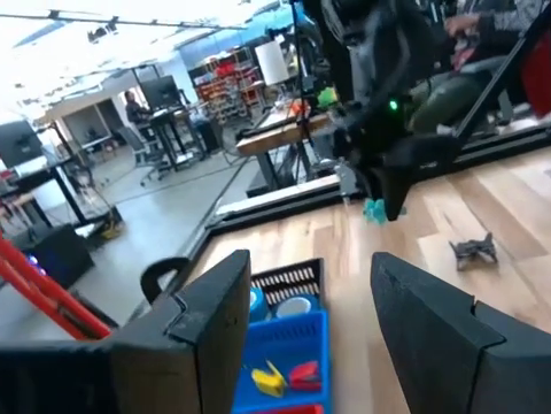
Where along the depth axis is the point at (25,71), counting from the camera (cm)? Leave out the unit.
447
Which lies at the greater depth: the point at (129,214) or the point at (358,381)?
point at (129,214)
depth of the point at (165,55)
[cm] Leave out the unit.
519
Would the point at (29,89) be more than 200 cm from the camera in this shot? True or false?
True
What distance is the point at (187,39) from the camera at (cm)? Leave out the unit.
517
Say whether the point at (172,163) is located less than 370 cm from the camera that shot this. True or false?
False
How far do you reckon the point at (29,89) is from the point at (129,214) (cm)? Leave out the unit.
188
